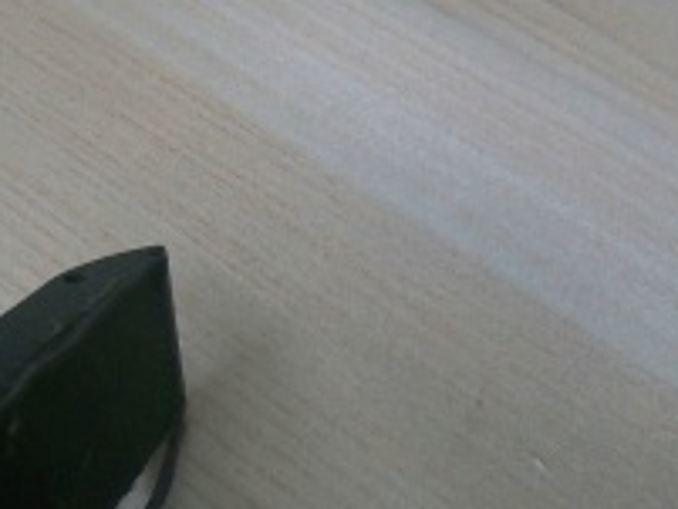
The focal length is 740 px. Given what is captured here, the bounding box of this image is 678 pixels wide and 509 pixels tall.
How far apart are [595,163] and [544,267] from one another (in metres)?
0.020

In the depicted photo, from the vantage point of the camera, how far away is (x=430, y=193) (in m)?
0.110

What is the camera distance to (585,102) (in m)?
0.113

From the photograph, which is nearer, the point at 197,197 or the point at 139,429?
the point at 139,429

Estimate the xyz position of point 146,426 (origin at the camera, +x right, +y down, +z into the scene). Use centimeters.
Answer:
(-1.9, 1.8, 8.1)

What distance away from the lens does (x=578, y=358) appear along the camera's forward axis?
96 millimetres

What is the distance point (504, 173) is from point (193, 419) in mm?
56

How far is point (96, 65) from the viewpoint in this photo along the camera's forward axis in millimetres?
130

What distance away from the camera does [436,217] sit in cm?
10.9

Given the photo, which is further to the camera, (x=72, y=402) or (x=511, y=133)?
(x=511, y=133)

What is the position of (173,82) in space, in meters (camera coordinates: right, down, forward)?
(-0.027, -0.029, 0.126)

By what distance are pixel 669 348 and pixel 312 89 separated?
6.9cm

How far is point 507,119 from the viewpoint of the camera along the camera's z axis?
114mm

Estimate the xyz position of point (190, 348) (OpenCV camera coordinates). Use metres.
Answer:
(-0.020, 0.013, 0.106)

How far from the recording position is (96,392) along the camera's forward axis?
7.1 centimetres

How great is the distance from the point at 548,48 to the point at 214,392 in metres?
0.075

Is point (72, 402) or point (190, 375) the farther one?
point (190, 375)

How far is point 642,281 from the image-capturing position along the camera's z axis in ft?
0.325

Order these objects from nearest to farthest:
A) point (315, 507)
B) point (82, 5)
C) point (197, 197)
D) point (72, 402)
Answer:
point (72, 402) → point (315, 507) → point (197, 197) → point (82, 5)

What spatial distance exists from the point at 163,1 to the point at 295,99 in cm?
3.3

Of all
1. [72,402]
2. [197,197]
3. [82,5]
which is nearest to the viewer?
[72,402]

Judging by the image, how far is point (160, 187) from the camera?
0.118 meters

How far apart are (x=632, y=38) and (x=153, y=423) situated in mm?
94
